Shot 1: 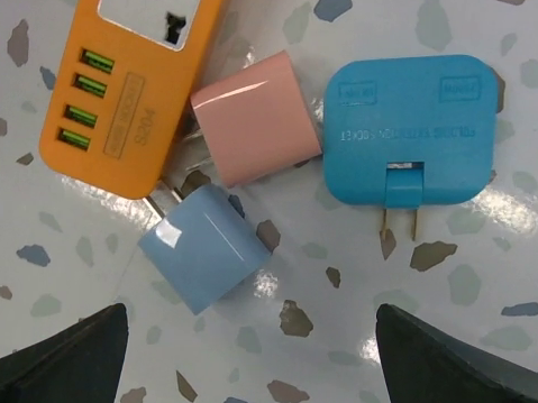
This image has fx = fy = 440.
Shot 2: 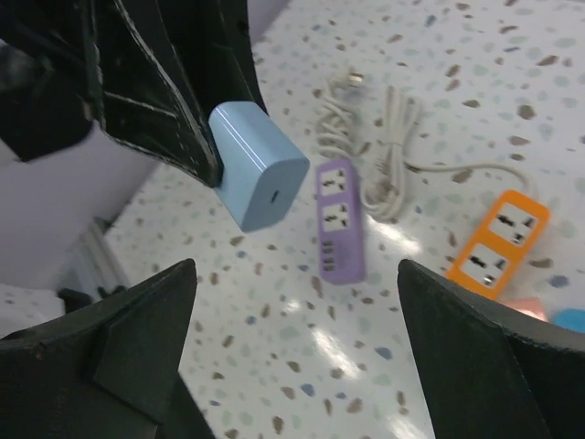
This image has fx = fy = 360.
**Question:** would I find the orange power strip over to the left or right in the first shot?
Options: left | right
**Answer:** left

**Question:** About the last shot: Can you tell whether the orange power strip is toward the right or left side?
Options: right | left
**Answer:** right

